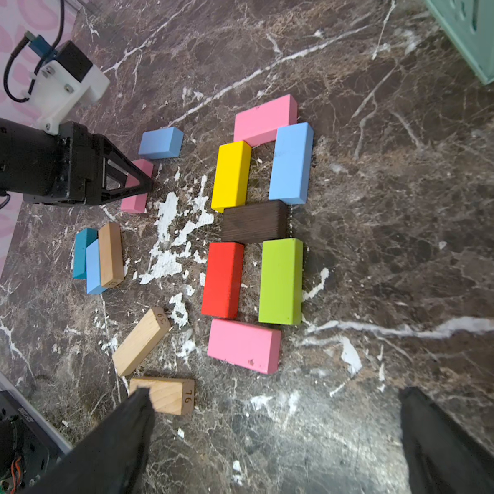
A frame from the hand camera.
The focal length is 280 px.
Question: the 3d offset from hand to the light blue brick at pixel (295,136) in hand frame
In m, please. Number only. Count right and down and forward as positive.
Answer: +0.016, -0.059, +0.182

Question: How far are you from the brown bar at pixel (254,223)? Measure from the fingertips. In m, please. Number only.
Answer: 0.158

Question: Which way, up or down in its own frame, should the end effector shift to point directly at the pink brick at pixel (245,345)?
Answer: down

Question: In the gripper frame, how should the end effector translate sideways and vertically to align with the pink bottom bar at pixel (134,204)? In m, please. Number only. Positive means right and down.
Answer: -0.171, +0.023

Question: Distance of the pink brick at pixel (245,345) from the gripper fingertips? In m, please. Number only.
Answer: 0.127

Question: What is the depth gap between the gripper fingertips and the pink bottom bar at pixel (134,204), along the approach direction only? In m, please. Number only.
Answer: 0.258

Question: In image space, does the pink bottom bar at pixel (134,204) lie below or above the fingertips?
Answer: above

